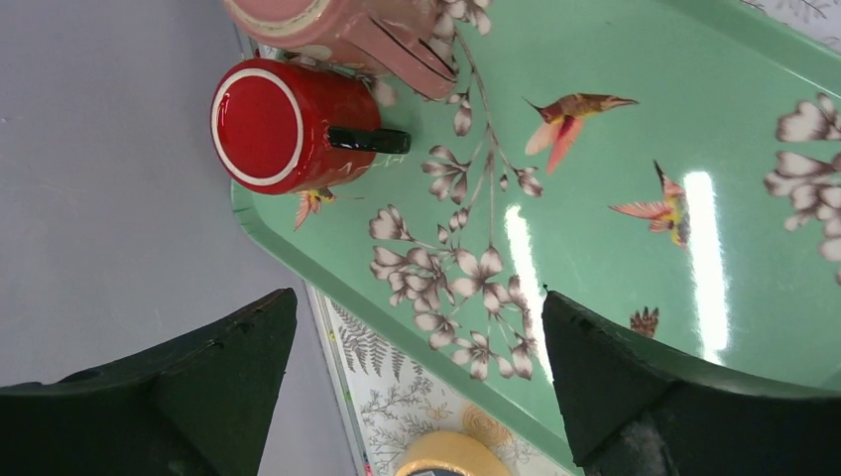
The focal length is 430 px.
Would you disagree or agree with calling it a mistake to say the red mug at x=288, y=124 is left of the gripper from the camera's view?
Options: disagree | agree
disagree

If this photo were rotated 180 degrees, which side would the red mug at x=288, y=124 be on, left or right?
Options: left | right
right

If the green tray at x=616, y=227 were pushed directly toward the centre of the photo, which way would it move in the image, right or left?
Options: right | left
left

